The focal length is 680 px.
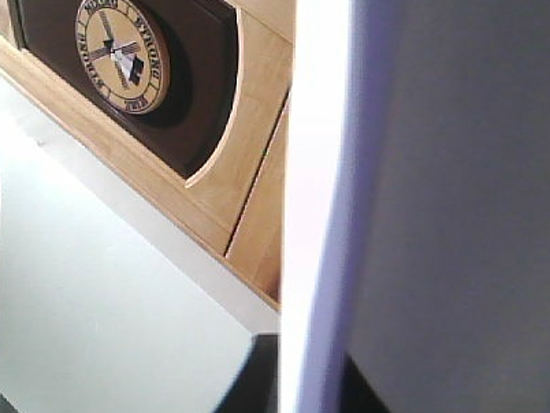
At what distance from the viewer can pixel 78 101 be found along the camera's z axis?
3.311ft

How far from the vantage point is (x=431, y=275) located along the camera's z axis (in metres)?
0.283

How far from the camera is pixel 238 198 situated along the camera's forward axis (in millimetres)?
888

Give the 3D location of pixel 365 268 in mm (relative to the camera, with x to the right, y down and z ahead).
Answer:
(39, 27, 289)

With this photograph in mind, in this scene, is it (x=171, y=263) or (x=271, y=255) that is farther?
(x=171, y=263)

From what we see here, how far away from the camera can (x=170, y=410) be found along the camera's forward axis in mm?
1225

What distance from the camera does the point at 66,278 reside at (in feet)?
4.095

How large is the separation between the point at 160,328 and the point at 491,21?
0.984m

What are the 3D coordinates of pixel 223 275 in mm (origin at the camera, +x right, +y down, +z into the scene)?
(-75, 101, 984)

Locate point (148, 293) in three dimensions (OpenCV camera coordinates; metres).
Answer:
(-0.206, 0.142, 1.105)

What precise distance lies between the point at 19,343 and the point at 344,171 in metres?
1.554

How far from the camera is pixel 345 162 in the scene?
0.081 m

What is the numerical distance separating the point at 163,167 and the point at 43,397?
0.845 metres

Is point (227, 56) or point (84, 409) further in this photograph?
point (84, 409)

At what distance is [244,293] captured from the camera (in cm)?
97.5

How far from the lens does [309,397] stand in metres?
0.097

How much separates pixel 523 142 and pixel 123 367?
112.9 cm

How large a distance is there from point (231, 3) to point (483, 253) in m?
0.565

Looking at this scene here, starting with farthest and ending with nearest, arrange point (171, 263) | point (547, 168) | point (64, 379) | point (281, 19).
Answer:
point (64, 379), point (171, 263), point (281, 19), point (547, 168)

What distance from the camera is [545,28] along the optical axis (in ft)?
0.701

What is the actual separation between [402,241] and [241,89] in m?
0.548

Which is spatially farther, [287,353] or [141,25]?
[141,25]

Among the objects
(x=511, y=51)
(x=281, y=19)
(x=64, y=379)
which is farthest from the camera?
(x=64, y=379)
